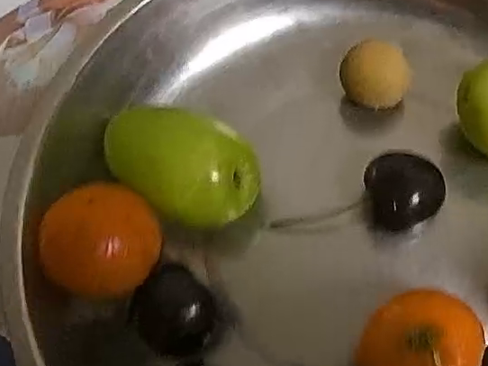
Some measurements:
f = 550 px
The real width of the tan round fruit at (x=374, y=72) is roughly 26 mm.
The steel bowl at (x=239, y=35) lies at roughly 219 mm from the camera.
